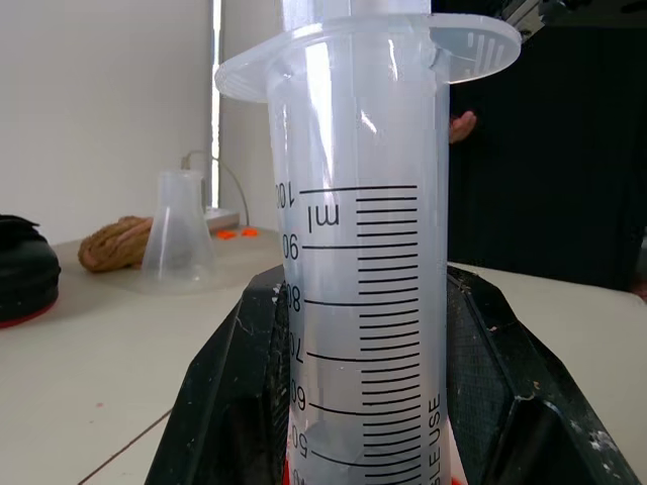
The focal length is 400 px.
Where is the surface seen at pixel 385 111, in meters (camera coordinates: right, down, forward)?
(0.012, -0.023, 0.071)

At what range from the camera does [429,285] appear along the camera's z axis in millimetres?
75

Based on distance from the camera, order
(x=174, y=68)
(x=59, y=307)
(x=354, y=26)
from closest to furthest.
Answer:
(x=354, y=26) < (x=59, y=307) < (x=174, y=68)

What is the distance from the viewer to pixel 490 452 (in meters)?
0.062

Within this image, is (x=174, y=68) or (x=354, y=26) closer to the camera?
(x=354, y=26)

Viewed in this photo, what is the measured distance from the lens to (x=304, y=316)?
7.9 centimetres

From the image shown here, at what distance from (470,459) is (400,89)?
0.067m

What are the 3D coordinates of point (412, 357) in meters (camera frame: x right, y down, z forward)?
(0.017, 0.022, 0.075)

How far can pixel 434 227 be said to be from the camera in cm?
7.5

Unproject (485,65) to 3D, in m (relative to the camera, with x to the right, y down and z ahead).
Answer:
(0.035, -0.038, 0.083)

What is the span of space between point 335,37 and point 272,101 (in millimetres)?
19

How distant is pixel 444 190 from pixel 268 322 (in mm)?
42

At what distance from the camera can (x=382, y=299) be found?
2.87 inches

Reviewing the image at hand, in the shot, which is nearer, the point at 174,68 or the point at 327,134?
the point at 327,134

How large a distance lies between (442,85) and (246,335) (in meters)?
0.060

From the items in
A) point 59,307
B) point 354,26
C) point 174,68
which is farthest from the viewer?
point 174,68

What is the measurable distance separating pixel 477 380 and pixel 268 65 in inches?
2.85

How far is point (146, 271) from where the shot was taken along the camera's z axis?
45.5 centimetres

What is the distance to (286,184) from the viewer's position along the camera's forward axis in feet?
0.263

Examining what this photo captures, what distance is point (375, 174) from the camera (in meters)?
0.071

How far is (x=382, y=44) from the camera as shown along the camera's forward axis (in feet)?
0.231

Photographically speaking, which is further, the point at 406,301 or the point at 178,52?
the point at 178,52

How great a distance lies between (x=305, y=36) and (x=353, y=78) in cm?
1.2
